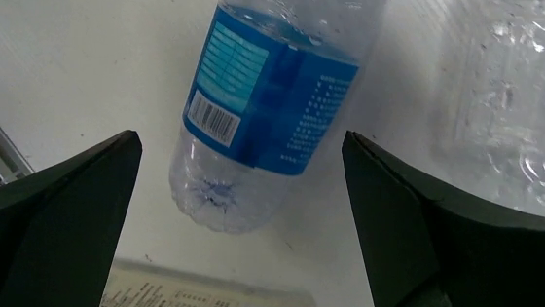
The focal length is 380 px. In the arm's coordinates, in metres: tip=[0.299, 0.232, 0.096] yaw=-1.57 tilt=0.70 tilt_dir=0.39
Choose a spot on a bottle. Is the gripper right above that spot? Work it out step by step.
Bottle: at (322, 4)
Spot straight below the gripper: (264, 117)
Error right in the picture ≈ 0.017 m
Error up in the picture ≈ 0.051 m
Picture right, in the arm's axes = (cos(yaw), sin(yaw)) = (cos(-1.57), sin(-1.57)) = (0.001, -1.000)
Picture up, in the arm's axes = (-sin(yaw), cos(yaw)) = (1.000, 0.001)
Move = error right · picture right + error up · picture up = 0.017 · (0.001, -1.000) + 0.051 · (1.000, 0.001) = (0.051, -0.017) m
Target = tip + move = (0.299, 0.232) + (0.051, -0.017) = (0.350, 0.215) m
Length of the move = √(0.051² + (-0.017)²) = 0.054 m
Lined up (within 0.02 m)? 0.054 ≥ 0.02, so no
